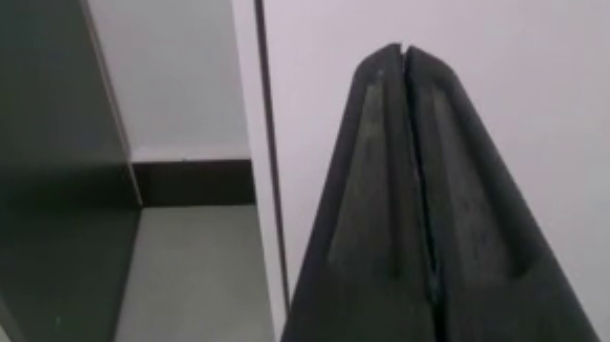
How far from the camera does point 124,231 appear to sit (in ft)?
2.377

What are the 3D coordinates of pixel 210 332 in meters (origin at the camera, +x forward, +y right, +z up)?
(0.693, -0.091, -0.157)

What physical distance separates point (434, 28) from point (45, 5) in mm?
343

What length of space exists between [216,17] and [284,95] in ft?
1.020

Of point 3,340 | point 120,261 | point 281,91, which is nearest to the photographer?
point 281,91

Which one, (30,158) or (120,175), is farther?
(120,175)

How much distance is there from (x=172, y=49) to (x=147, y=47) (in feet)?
0.076

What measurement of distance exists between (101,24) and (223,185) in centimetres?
23.4

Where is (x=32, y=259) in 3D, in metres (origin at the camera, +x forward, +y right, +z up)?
(0.502, -0.193, -0.061)

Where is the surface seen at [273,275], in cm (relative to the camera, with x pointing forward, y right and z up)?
(44.5, -1.9, -6.6)

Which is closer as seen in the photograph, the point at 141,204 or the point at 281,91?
the point at 281,91

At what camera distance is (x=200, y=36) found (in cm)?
63.2

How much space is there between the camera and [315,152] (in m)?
0.360

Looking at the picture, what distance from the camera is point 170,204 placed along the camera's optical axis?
31.28 inches

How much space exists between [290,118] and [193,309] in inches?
16.29

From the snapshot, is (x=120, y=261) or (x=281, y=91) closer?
(x=281, y=91)

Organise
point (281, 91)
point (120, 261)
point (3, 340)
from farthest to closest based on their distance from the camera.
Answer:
point (120, 261), point (3, 340), point (281, 91)

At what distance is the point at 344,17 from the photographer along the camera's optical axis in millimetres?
295

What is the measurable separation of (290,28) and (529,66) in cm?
11.6

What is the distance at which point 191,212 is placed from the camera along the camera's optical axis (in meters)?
0.790

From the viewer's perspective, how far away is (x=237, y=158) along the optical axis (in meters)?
0.745

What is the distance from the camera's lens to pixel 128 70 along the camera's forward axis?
66.1 cm

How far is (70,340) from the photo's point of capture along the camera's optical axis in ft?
1.888
